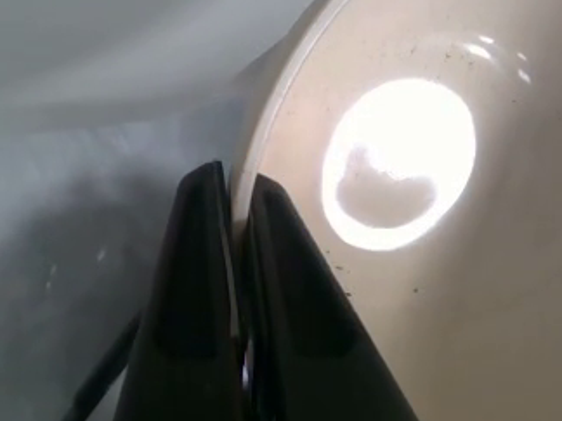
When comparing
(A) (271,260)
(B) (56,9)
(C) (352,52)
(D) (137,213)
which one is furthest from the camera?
(D) (137,213)

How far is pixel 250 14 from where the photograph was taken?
320mm

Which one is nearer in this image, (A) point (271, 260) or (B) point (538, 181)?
(A) point (271, 260)

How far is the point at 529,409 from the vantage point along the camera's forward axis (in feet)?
0.568

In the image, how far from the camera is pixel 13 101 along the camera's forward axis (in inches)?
16.77

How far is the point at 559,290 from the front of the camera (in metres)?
0.183

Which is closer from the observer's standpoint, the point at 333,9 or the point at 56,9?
the point at 333,9

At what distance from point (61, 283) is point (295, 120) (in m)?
0.623

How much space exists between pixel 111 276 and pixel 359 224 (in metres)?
0.598

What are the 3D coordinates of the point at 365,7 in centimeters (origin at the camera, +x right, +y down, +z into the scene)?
(1.9, -4.7, 13.5)

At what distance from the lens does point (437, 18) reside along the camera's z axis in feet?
0.495

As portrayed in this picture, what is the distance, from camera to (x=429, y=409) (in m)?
0.173

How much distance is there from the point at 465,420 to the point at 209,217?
11.5cm

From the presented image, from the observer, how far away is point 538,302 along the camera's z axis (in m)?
0.184

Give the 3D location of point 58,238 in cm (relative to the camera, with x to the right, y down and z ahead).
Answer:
(-28.6, 3.5, 68.3)

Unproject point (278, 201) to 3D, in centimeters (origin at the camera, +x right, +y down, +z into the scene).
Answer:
(-0.1, -0.2, 10.3)

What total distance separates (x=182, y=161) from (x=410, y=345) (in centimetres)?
60.1

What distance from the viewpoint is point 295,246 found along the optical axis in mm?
94

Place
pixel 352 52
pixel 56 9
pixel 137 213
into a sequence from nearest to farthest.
pixel 352 52 < pixel 56 9 < pixel 137 213

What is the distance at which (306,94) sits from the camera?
0.140 meters

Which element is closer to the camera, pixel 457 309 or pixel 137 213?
pixel 457 309

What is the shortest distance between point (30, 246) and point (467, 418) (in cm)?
61.9

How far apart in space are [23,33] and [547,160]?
0.815 ft
